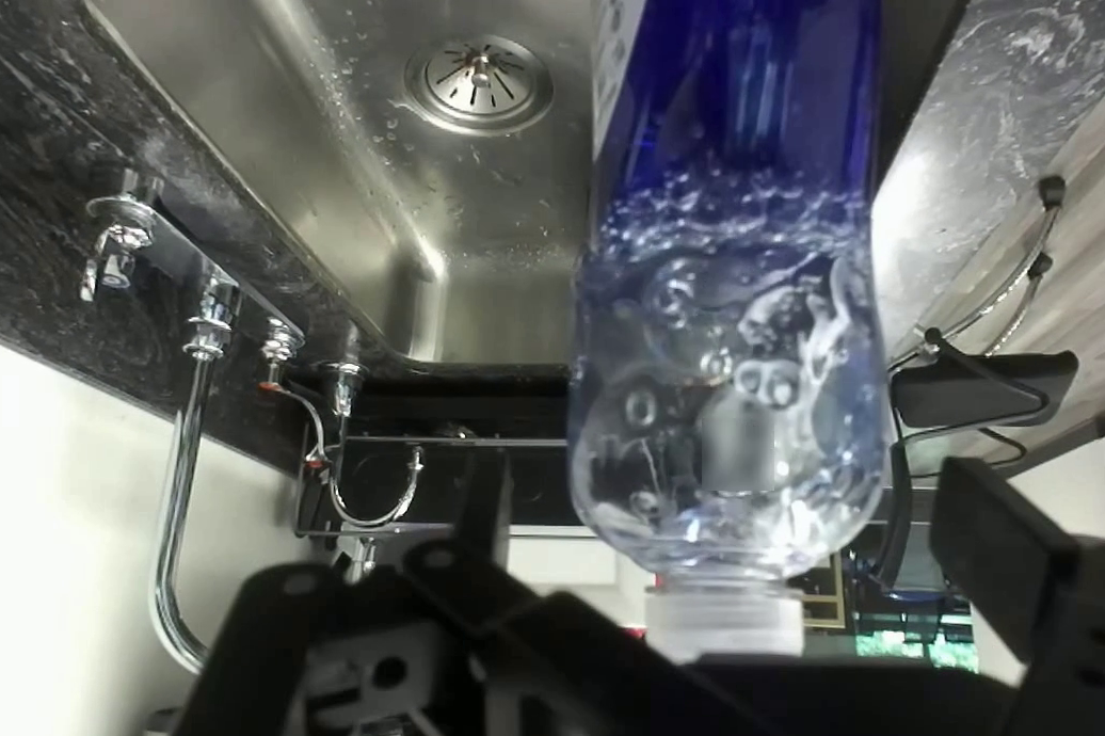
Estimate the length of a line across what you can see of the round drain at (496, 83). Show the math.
Real span ~ 11.0 cm
Edge pixels: (415, 99), (547, 74)
Apparent span = sqrt((547 - 415)**2 + (99 - 74)**2) = 134 px
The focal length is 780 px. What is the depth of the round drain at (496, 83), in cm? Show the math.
Depth = focal length * real span / apparent span = 780 * 11.0 / 134 = 64.0 cm
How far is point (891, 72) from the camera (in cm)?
40.4
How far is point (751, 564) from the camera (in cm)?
14.7
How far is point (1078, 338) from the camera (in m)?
2.988
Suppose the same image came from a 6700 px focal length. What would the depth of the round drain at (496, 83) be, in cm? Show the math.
Depth = focal length * real span / apparent span = 6700 * 11.0 / 134 = 550.0 cm
